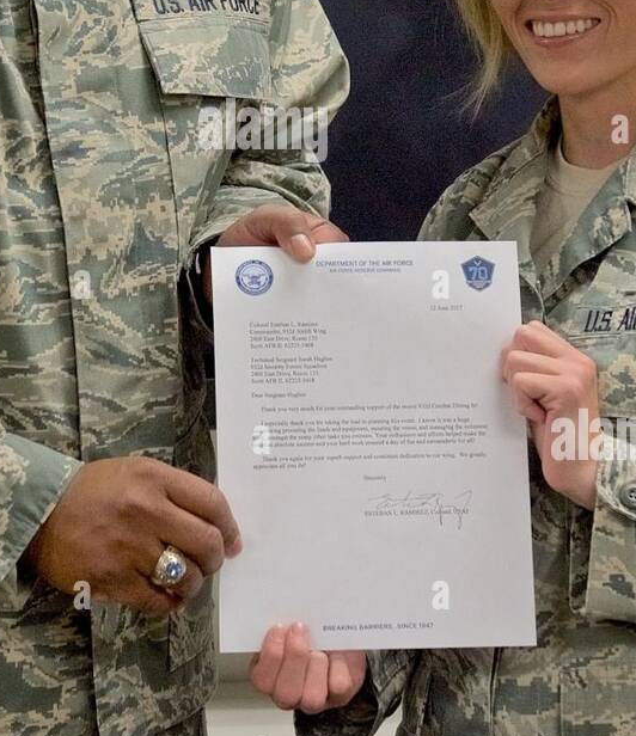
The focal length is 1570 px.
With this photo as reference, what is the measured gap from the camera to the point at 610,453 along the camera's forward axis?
58.7 inches

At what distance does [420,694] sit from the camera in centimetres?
166

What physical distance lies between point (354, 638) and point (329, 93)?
65cm

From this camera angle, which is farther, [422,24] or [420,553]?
[422,24]

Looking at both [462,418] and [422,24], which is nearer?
[462,418]

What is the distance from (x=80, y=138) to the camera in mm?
1594

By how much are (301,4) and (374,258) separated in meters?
0.44

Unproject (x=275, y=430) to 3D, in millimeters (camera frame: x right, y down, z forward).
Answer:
(-42, 60, 1556)

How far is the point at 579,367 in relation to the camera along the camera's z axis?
1.49 m

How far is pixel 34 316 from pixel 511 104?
98 cm

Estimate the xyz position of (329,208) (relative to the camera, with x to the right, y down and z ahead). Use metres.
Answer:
(0.02, -0.21, 2.08)

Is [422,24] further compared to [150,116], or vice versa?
[422,24]

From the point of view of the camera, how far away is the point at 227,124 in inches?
67.1

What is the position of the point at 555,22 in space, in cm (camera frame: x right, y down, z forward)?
(24, -34, 155)

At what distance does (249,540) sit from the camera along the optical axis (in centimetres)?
156

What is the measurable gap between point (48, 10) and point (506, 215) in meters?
0.52

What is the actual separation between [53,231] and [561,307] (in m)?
0.52

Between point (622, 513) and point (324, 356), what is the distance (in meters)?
0.32

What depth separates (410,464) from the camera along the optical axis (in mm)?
1562

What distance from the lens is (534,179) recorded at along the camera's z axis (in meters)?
1.65

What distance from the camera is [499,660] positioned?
5.20 feet
